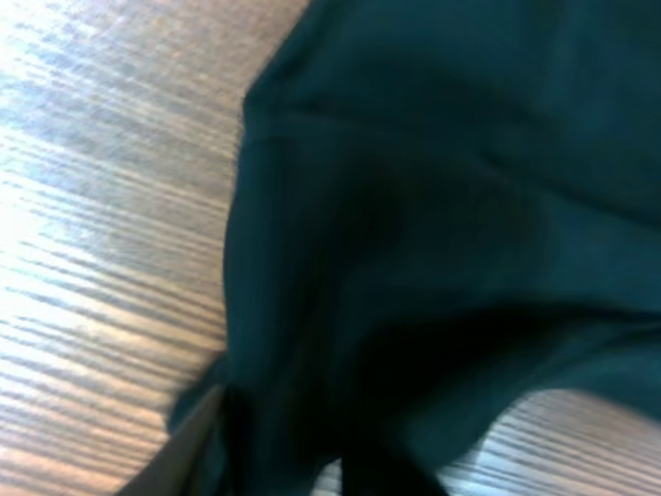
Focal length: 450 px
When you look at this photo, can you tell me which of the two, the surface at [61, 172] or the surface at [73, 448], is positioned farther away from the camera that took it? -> The surface at [73, 448]
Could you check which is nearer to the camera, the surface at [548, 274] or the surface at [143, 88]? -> The surface at [143, 88]
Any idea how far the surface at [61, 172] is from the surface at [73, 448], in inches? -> 4.2 inches
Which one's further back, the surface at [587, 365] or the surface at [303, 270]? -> The surface at [587, 365]
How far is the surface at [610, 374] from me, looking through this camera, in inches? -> 8.3 inches
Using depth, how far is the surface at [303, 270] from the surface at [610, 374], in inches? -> 6.0 inches
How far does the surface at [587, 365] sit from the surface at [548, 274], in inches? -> 2.1 inches
